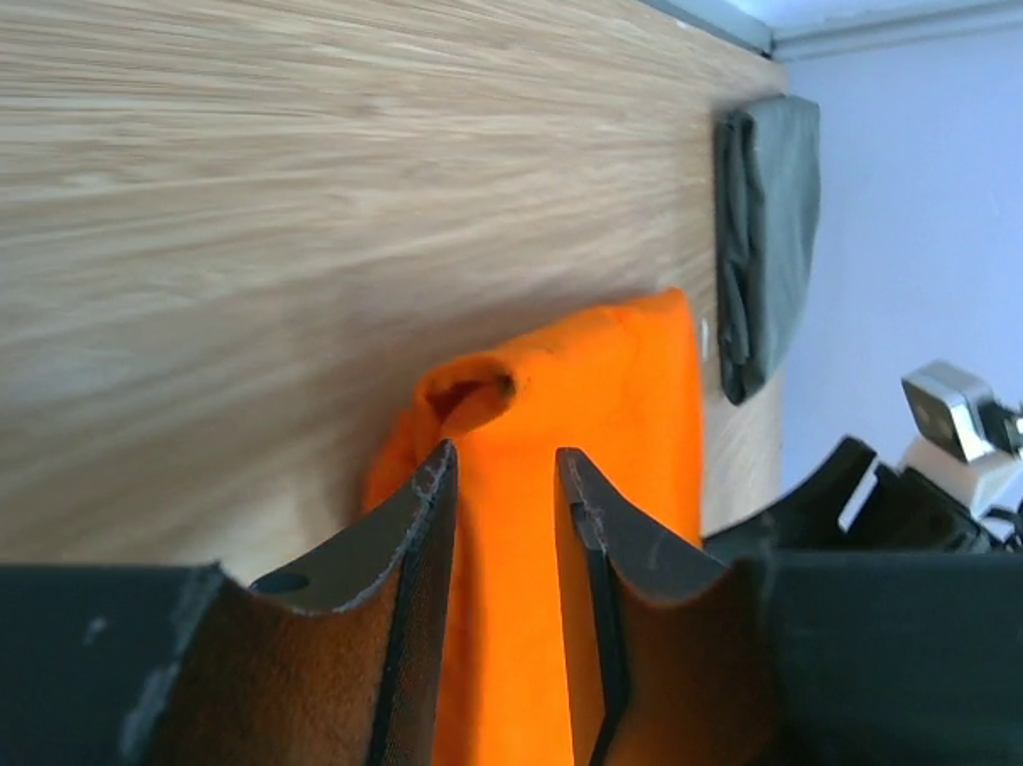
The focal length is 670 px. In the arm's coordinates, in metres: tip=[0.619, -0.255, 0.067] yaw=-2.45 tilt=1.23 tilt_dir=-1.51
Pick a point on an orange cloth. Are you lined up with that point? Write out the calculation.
Orange cloth: pixel (601, 382)
Where the gripper would land, going straight down: (370, 437)
Error right in the image ≈ 0.096 m
Error up in the image ≈ 0.011 m
Image right, in the arm's axes = (cos(yaw), sin(yaw)) = (cos(-2.45), sin(-2.45)) = (-0.770, -0.638)
Image up, in the arm's axes = (-sin(yaw), cos(yaw)) = (0.638, -0.770)
Move = error right × image right + error up × image up = 0.096 × (-0.770, -0.638) + 0.011 × (0.638, -0.770) = (-0.067, -0.070) m
Goal = tip + move = (0.619, -0.255) + (-0.067, -0.070) = (0.552, -0.325) m
Distance to move = √((-0.067)² + (-0.070)²) = 0.097 m
Lined up (within 0.02 m)? 0.097 ≥ 0.02, so no
